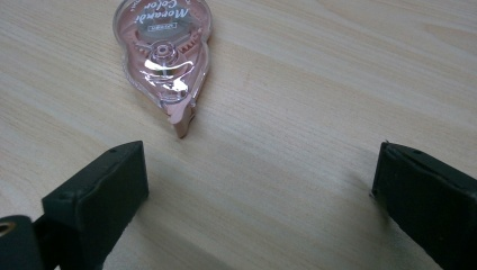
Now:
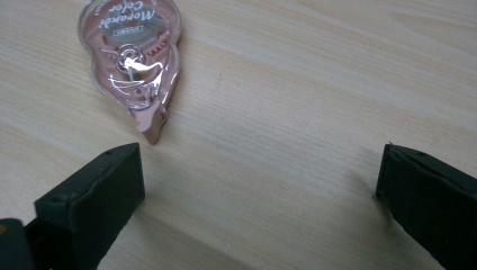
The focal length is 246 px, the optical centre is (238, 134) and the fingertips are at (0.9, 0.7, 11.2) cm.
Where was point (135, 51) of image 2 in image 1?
[168, 47]
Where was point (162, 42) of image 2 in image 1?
[193, 39]
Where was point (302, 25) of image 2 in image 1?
[329, 30]
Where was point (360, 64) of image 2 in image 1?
[387, 71]
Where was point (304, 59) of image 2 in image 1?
[331, 63]
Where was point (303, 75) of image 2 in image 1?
[330, 79]
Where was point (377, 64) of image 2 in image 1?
[404, 72]
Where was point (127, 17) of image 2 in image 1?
[162, 14]
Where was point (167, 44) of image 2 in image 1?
[197, 42]
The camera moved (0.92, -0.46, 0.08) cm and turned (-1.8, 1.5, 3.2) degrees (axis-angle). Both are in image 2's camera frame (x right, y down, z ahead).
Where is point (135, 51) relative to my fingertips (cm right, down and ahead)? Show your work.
In image 1: (168, 47)
Lens distortion: small
Without the rotation = (168, 47) rotated by (1.8, -1.5, -3.2) degrees = (155, 42)
Parallax in x = 155 - 135 = 20 px
Pixels from centre = 155 - 238 = -83 px
Depth = (focal length × move right - pixels from centre × move ahead) / parallax = (246 × 0.92 - (-83) × 0.08) / 20 = (226.32 - (-6.64)) / 20 = 232.96 / 20 = 11.6 cm
Right of the camera = (x - centre x) × depth / focal length = (135 - 238) × 11.6 / 246 = -4.9 cm
Down from the camera = (y - centre y) × depth / focal length = (51 - 134) × 11.6 / 246 = -3.9 cm
From the fingertips = (right, down, depth) - fingertips = (-4.9, -3.9, 11.6) - (0.9, 0.7, 11.2) = (-5.8, -4.6, 0.4) cm
Would the fingertips close on that exact spot? no
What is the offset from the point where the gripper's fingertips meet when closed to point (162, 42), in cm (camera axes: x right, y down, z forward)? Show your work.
In image 1: (193, 39)
Lens distortion: small
Without the rotation = (193, 39) rotated by (1.8, -1.5, -3.2) degrees = (180, 32)
Parallax in x = 180 - 162 = 18 px
Pixels from centre = 180 - 238 = -58 px
Depth = (focal length × move right - pixels from centre × move ahead) / parallax = (246 × 0.92 - (-58) × 0.08) / 18 = (226.32 - (-4.64)) / 18 = 230.96 / 18 = 12.8 cm
Right of the camera = (x - centre x) × depth / focal length = (162 - 238) × 12.8 / 246 = -4.0 cm
Down from the camera = (y - centre y) × depth / focal length = (42 - 134) × 12.8 / 246 = -4.8 cm
From the fingertips = (right, down, depth) - fingertips = (-4.0, -4.8, 12.8) - (0.9, 0.7, 11.2) = (-4.9, -5.5, 1.6) cm
Would the fingertips close on that exact spot? no
